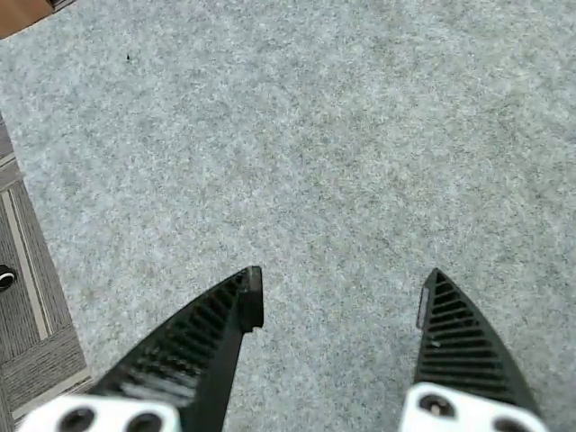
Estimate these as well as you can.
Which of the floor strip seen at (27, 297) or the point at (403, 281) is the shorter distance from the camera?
The point at (403, 281).
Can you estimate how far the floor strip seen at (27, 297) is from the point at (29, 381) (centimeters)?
24.3 cm.
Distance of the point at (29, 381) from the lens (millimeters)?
1142 mm.
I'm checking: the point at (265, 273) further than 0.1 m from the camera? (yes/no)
Yes.
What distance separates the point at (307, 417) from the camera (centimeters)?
19.2 cm.
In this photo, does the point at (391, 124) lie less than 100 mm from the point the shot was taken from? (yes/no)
No.
